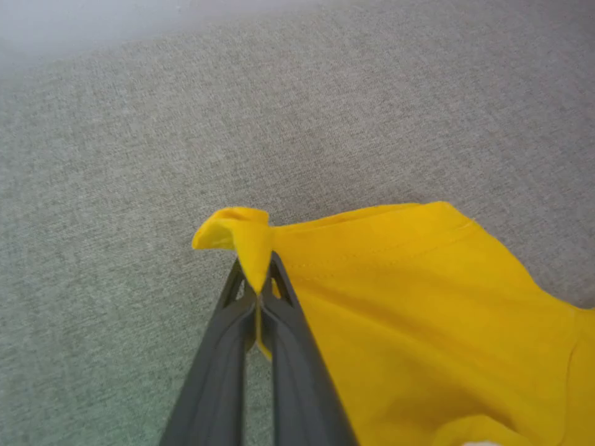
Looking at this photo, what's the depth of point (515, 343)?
13.4cm
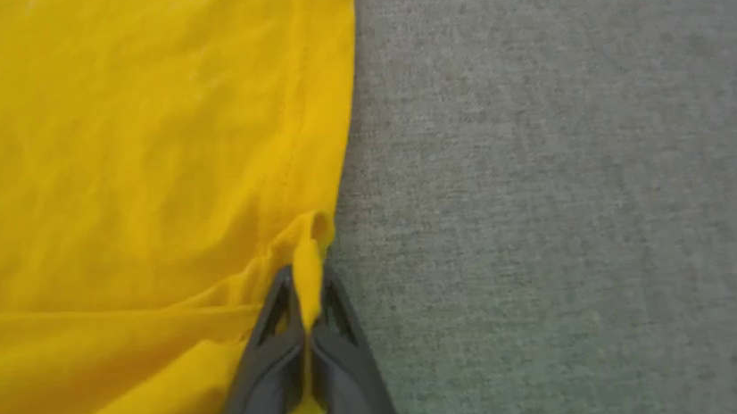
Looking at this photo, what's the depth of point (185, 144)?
10.1cm
